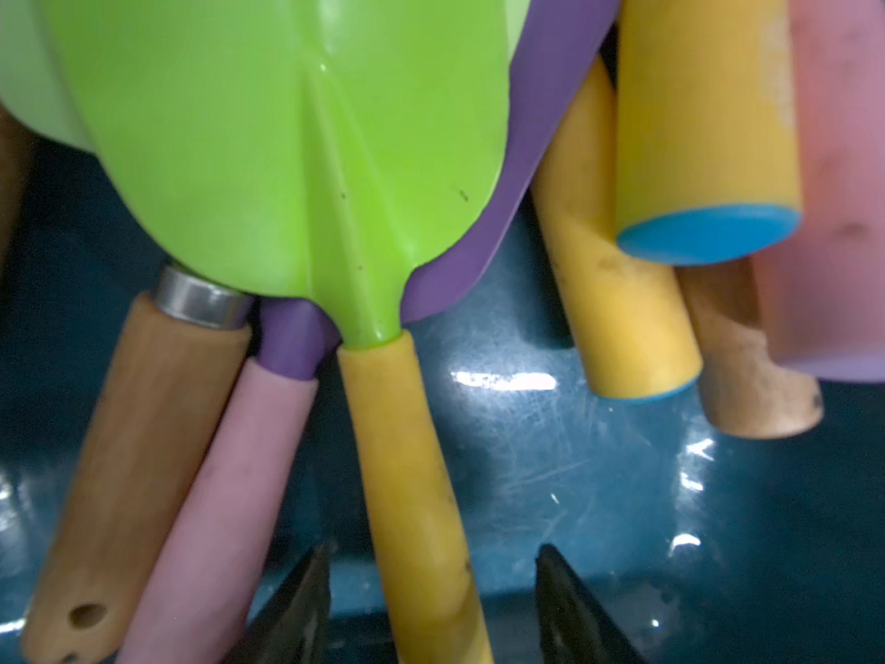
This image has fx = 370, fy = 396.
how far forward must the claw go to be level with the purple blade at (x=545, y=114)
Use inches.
1.0in.
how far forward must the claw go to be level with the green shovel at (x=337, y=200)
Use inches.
0.4in.
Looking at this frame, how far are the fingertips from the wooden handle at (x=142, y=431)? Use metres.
0.071m.
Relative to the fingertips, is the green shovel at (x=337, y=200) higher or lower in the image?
Higher.
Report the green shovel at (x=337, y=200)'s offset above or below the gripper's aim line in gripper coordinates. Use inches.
Up: 3.0in.
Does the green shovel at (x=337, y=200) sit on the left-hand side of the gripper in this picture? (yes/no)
Yes.
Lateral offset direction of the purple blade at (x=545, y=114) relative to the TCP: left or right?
Right.
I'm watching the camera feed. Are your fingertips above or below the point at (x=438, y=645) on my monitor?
Above.
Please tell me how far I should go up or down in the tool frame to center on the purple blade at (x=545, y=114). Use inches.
Up: 3.5in.
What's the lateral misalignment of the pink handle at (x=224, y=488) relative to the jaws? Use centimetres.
Left: 4.7cm.
